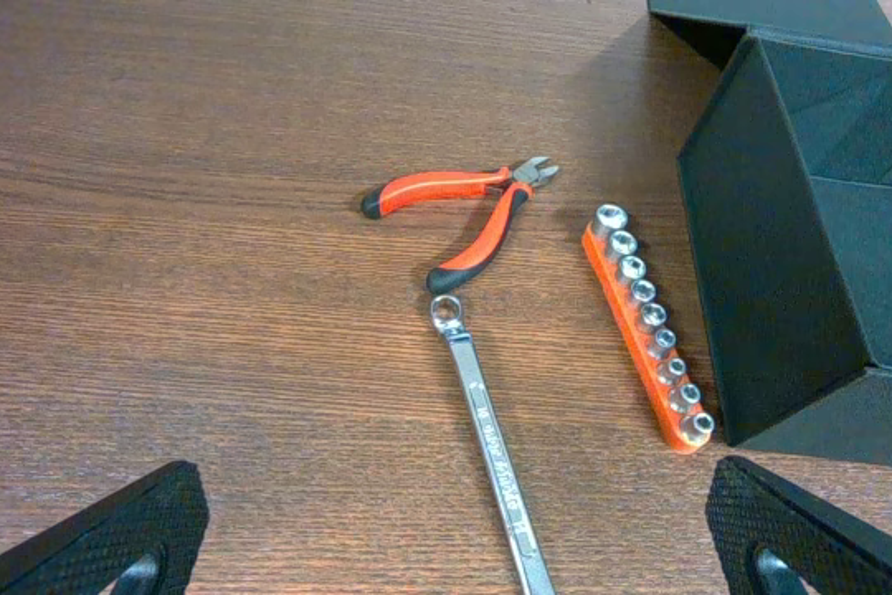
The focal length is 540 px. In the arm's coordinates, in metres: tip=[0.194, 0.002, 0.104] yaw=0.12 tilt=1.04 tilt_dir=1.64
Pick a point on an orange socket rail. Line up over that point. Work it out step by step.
Orange socket rail: pixel (615, 290)
Where the gripper would land: (426, 568)
Gap right in the picture ≈ 0.084 m
Gap up in the picture ≈ 0.120 m
Picture right, in the arm's axes = (cos(yaw), sin(yaw)) = (cos(0.12), sin(0.12)) = (0.993, 0.120)
Picture up, in the arm's axes = (-sin(yaw), cos(yaw)) = (-0.120, 0.993)
Move = gap right × picture right + gap up × picture up = 0.084 × (0.993, 0.120) + 0.120 × (-0.120, 0.993) = (0.069, 0.129) m
Target = tip + move = (0.194, 0.002) + (0.069, 0.129) = (0.263, 0.131) m
Length of the move = √(0.069² + 0.129²) = 0.146 m
Lined up before the move (within 0.02 m)? 0.146 ≥ 0.02, so no
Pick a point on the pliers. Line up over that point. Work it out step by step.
Pliers: pixel (413, 189)
Where the gripper would land: (426, 568)
Gap right in the picture ≈ -0.015 m
Gap up in the picture ≈ 0.174 m
Picture right, in the arm's axes = (cos(yaw), sin(yaw)) = (cos(0.12), sin(0.12)) = (0.993, 0.120)
Picture up, in the arm's axes = (-sin(yaw), cos(yaw)) = (-0.120, 0.993)
Move = gap right × picture right + gap up × picture up = -0.015 × (0.993, 0.120) + 0.174 × (-0.120, 0.993) = (-0.036, 0.171) m
Target = tip + move = (0.194, 0.002) + (-0.036, 0.171) = (0.158, 0.173) m
Length of the move = √((-0.036)² + 0.171²) = 0.175 m
Lined up before the move (within 0.02 m)? 0.175 ≥ 0.02, so no
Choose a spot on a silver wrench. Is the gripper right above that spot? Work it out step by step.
Silver wrench: pixel (446, 308)
Where the gripper would land: (426, 568)
Gap right in the picture ≈ 0.004 m
Gap up in the picture ≈ 0.109 m
Picture right, in the arm's axes = (cos(yaw), sin(yaw)) = (cos(0.12), sin(0.12)) = (0.993, 0.120)
Picture up, in the arm's axes = (-sin(yaw), cos(yaw)) = (-0.120, 0.993)
Move = gap right × picture right + gap up × picture up = 0.004 × (0.993, 0.120) + 0.109 × (-0.120, 0.993) = (-0.009, 0.109) m
Target = tip + move = (0.194, 0.002) + (-0.009, 0.109) = (0.185, 0.111) m
Length of the move = √((-0.009)² + 0.109²) = 0.109 m
Lined up (within 0.02 m)? 0.109 ≥ 0.02, so no
